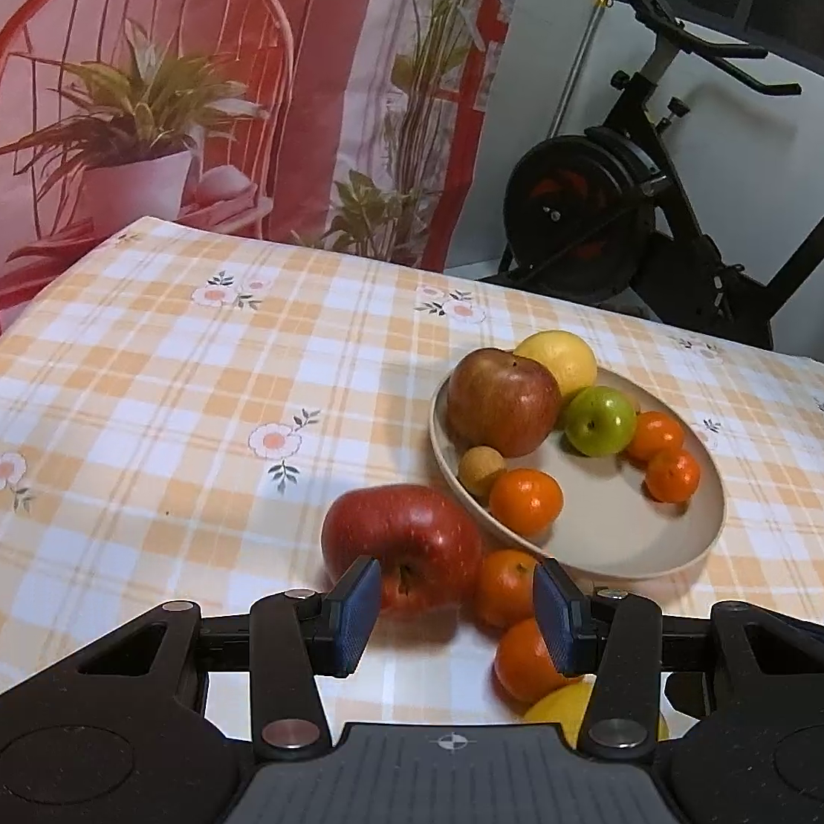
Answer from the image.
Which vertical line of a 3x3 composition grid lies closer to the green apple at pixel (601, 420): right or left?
Right.
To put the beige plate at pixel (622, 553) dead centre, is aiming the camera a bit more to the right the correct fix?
Yes.
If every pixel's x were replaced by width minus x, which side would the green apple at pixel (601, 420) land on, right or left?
Left.
